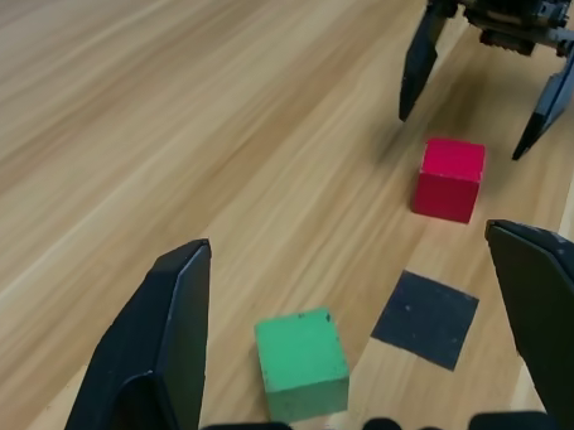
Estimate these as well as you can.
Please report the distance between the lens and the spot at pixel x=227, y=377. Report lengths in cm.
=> 27.0
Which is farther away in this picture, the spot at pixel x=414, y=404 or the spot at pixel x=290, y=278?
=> spot at pixel x=290, y=278
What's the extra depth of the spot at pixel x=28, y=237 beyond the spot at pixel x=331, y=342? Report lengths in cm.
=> 9.4
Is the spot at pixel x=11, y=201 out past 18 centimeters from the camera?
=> yes
